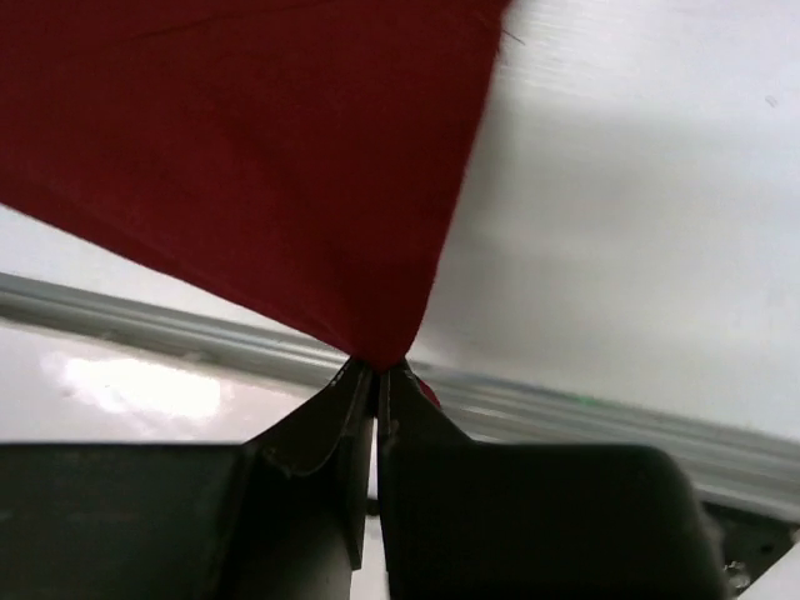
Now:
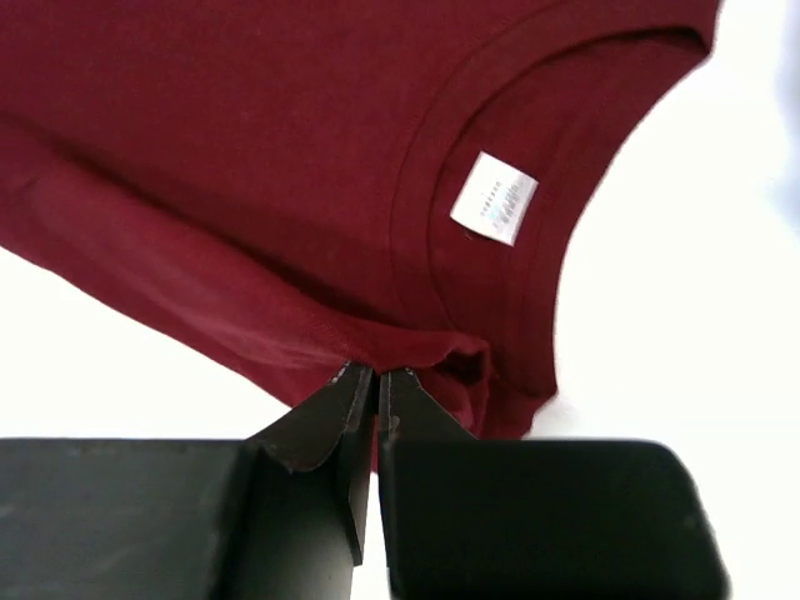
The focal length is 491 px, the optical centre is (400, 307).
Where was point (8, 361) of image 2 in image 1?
out of view
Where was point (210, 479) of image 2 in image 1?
on the gripper
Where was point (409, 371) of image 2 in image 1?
on the gripper
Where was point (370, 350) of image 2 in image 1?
moved
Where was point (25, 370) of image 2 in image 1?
out of view
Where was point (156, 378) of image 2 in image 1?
out of view
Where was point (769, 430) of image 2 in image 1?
out of view
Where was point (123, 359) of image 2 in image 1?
out of view
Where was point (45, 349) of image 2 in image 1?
out of view
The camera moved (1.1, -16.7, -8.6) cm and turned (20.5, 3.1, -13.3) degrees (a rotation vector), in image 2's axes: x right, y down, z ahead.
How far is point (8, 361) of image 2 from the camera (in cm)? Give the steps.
In image 1: out of view, so can't triangulate
Depth by eye ~ 31.7 cm
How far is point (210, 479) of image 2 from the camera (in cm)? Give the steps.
In image 1: it moves with the camera, so can't triangulate
Depth by eye ~ 3.4 cm
